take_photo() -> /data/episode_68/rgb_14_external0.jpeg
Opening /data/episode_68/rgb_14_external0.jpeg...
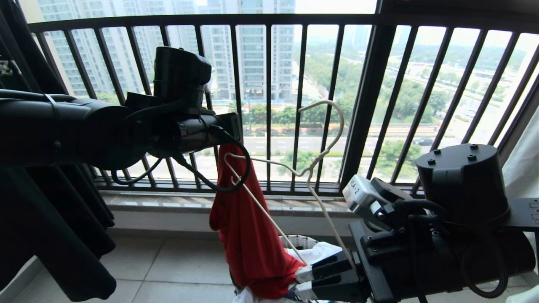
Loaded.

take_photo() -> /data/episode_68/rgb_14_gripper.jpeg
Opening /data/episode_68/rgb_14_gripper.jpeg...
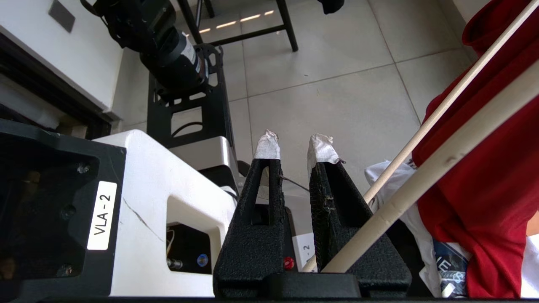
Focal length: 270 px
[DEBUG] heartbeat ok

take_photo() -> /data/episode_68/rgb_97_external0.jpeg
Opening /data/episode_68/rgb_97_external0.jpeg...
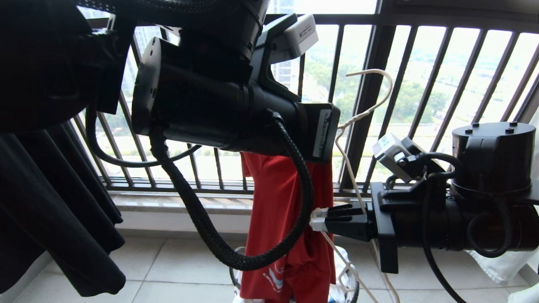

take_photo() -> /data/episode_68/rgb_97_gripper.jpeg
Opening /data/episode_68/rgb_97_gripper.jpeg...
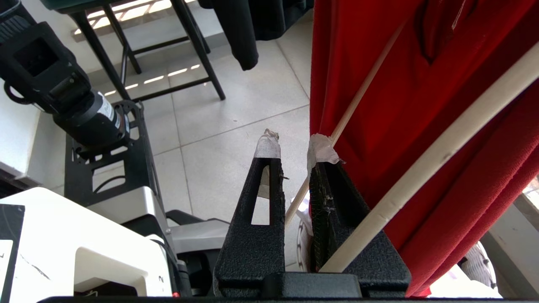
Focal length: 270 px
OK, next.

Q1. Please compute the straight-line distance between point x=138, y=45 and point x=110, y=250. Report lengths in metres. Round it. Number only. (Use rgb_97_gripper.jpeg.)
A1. 1.46

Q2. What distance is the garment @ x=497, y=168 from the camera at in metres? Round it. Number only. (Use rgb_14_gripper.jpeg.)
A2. 0.33

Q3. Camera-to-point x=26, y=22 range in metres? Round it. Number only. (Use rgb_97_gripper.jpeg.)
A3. 0.34

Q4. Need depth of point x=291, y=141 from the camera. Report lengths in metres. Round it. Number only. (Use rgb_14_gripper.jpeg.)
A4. 1.05

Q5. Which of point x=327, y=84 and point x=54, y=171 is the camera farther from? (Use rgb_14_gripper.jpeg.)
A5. point x=327, y=84

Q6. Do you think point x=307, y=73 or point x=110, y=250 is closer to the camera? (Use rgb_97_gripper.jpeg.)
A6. point x=110, y=250

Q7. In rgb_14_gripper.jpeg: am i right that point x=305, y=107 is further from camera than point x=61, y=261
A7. Yes

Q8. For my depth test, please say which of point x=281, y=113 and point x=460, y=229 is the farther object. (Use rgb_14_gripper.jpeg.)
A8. point x=281, y=113

